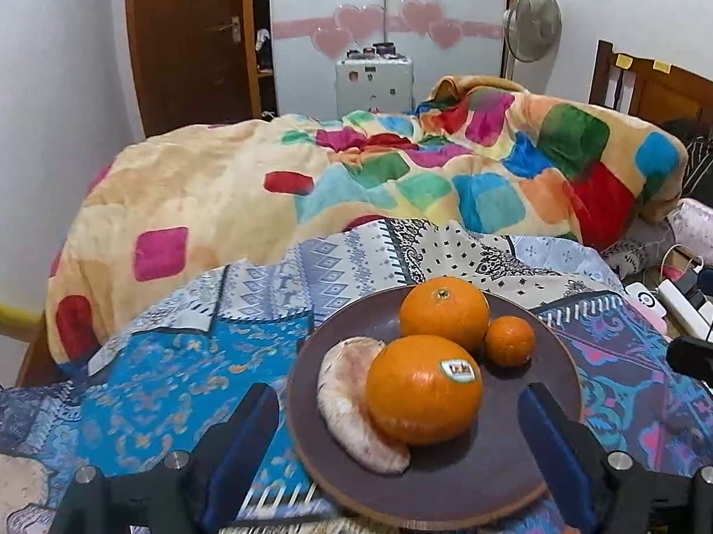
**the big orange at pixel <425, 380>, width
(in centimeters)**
6.2 centimeters

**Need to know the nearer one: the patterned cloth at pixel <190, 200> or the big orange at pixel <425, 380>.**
the big orange

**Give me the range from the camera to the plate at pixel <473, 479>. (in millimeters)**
179 millimeters

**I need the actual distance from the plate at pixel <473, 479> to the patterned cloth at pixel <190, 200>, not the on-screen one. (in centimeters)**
54.3 centimeters

